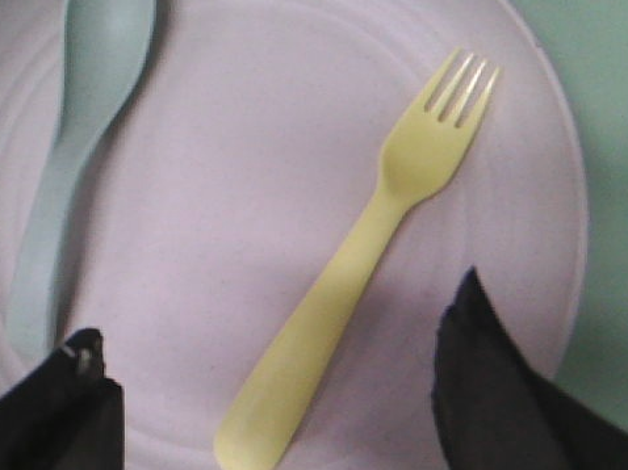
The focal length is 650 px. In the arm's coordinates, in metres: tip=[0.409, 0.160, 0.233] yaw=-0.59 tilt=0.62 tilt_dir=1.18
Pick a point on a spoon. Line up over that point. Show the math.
Spoon: pixel (111, 0)
Where the gripper would land: (318, 364)
Offset right in the image ≈ -0.070 m
Offset up in the image ≈ 0.132 m
Image right, in the arm's axes = (cos(yaw), sin(yaw)) = (cos(-0.59), sin(-0.59)) = (0.831, -0.556)
Image up, in the arm's axes = (-sin(yaw), cos(yaw)) = (0.556, 0.831)
Move = offset right × image right + offset up × image up = -0.070 × (0.831, -0.556) + 0.132 × (0.556, 0.831) = (0.015, 0.149) m
Goal = tip + move = (0.409, 0.160) + (0.015, 0.149) = (0.424, 0.309) m
Length of the move = √(0.015² + 0.149²) = 0.150 m
Lined up already (within 0.02 m)? 0.150 ≥ 0.02, so no
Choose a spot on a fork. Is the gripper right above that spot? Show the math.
Fork: pixel (423, 151)
Where the gripper would land: (318, 364)
Offset right in the image ≈ 0.039 m
Offset up in the image ≈ 0.071 m
Image right, in the arm's axes = (cos(yaw), sin(yaw)) = (cos(-0.59), sin(-0.59)) = (0.831, -0.556)
Image up, in the arm's axes = (-sin(yaw), cos(yaw)) = (0.556, 0.831)
Move = offset right × image right + offset up × image up = 0.039 × (0.831, -0.556) + 0.071 × (0.556, 0.831) = (0.072, 0.037) m
Goal = tip + move = (0.409, 0.160) + (0.072, 0.037) = (0.481, 0.197) m
Length of the move = √(0.072² + 0.037²) = 0.081 m
Lined up (within 0.02 m)? 0.081 ≥ 0.02, so no
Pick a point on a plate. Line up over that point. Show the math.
Plate: pixel (312, 7)
Where the gripper would land: (318, 364)
Offset right in the image ≈ 0.002 m
Offset up in the image ≈ 0.131 m
Image right, in the arm's axes = (cos(yaw), sin(yaw)) = (cos(-0.59), sin(-0.59)) = (0.831, -0.556)
Image up, in the arm's axes = (-sin(yaw), cos(yaw)) = (0.556, 0.831)
Move = offset right × image right + offset up × image up = 0.002 × (0.831, -0.556) + 0.131 × (0.556, 0.831) = (0.074, 0.108) m
Goal = tip + move = (0.409, 0.160) + (0.074, 0.108) = (0.483, 0.268) m
Length of the move = √(0.074² + 0.108²) = 0.131 m
Lined up already (within 0.02 m)? 0.131 ≥ 0.02, so no
